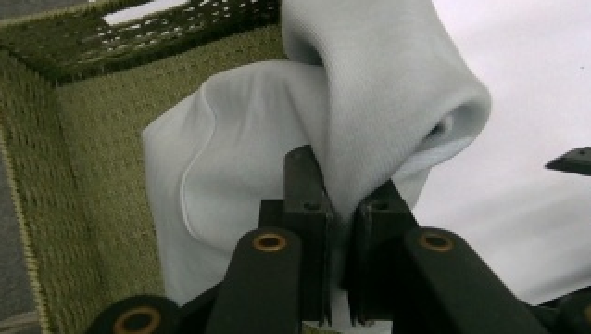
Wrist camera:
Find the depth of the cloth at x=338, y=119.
I'd estimate 9.5 centimeters.
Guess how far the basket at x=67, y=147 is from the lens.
Somewhere near 39.9 centimeters.
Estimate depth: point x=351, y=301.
9.2 centimeters.
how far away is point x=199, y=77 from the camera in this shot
About 41.8 centimeters from the camera.
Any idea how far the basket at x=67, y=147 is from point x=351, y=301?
Best guess: 39.6 centimeters.
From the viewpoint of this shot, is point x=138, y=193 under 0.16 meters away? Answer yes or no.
No
